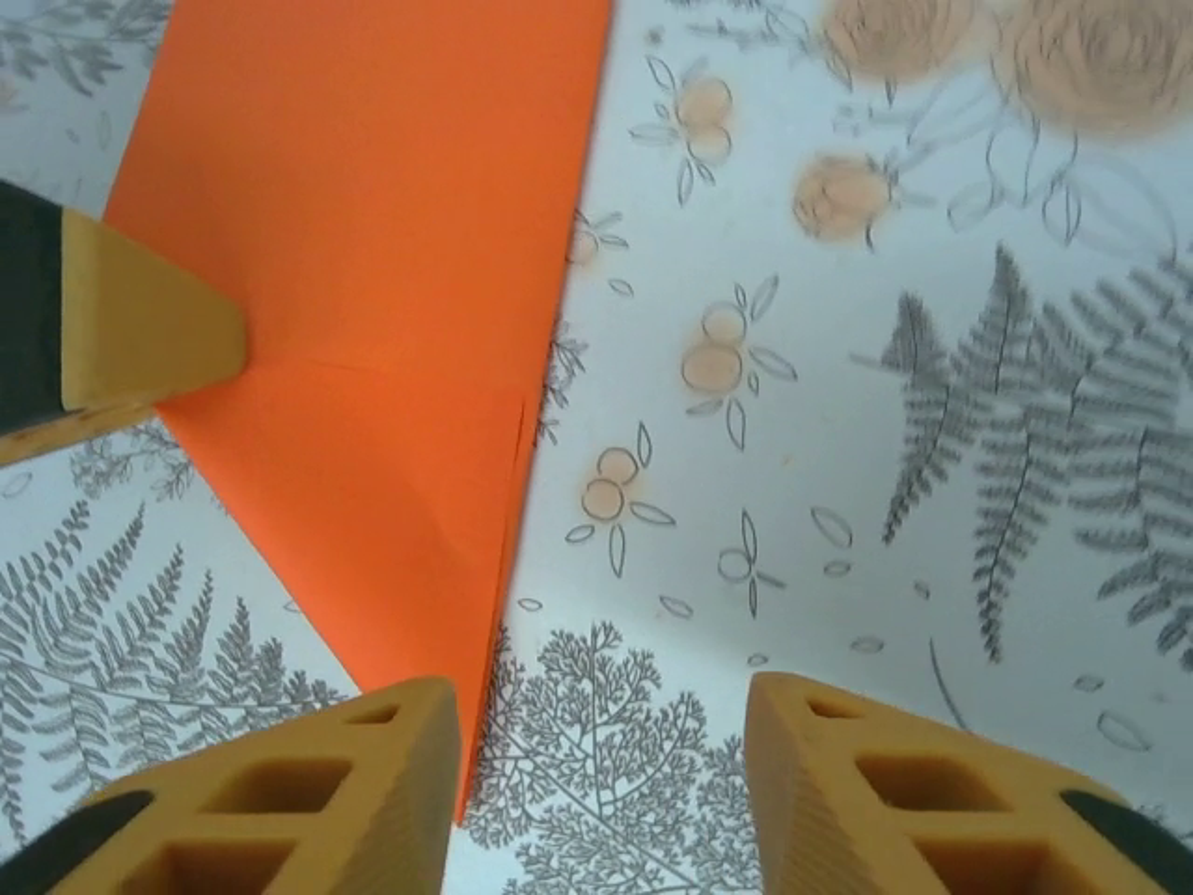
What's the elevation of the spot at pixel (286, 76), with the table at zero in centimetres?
2.0 cm.

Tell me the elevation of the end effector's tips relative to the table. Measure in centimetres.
6.2 cm.

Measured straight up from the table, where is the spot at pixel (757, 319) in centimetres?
0.0 cm.

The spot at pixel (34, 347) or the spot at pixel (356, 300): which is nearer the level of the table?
The spot at pixel (356, 300).

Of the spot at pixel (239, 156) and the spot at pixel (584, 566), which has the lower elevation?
The spot at pixel (584, 566).

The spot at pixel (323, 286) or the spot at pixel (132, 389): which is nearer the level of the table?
The spot at pixel (323, 286).

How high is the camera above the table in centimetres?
15.5 cm.

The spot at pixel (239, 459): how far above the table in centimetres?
2.1 cm.

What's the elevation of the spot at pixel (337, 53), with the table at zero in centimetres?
1.6 cm.

